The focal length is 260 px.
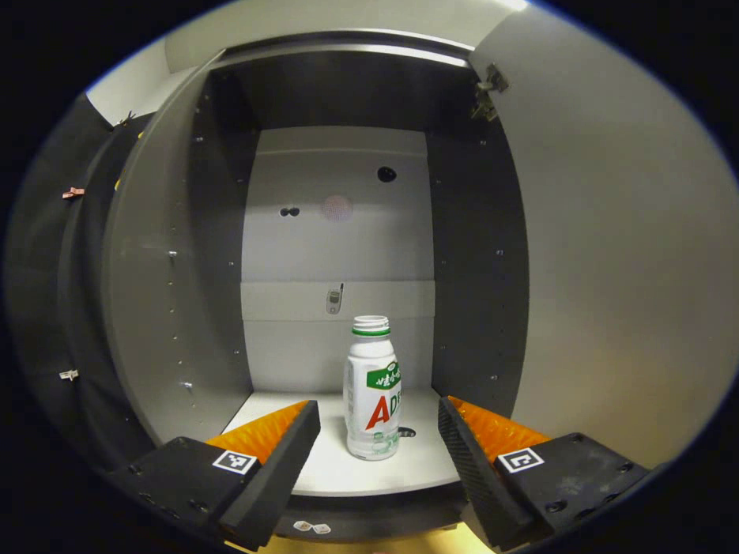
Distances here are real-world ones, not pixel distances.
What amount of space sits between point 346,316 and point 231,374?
0.744 ft

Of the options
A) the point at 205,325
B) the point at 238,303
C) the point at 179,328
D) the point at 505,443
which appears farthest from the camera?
the point at 238,303

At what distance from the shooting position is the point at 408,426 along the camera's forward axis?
0.959ft

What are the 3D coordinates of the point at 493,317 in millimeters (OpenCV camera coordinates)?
(133, 49, 245)

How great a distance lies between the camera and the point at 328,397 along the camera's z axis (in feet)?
1.311

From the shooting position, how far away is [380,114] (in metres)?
0.396

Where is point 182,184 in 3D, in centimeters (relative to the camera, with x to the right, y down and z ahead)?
(-21.3, -12.0, 20.9)

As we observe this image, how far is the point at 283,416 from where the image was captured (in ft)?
0.375

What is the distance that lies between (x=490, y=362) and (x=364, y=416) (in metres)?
0.151

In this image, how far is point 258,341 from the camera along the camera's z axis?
0.408 metres

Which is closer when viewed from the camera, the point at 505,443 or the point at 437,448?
the point at 505,443

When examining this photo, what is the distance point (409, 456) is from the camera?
0.220m

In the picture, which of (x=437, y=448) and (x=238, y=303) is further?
(x=238, y=303)

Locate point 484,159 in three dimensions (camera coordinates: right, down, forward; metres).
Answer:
(0.132, -0.157, 0.244)

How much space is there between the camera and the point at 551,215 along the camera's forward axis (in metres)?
0.152

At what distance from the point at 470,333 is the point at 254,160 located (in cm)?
51.6

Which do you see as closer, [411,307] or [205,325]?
[205,325]

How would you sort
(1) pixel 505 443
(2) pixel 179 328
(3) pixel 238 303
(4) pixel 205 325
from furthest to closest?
(3) pixel 238 303
(4) pixel 205 325
(2) pixel 179 328
(1) pixel 505 443

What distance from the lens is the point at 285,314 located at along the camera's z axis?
1.357 feet

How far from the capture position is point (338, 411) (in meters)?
0.348

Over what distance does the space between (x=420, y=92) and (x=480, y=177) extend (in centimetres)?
21.9

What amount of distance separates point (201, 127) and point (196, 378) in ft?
1.166

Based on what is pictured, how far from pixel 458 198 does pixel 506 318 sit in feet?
0.669
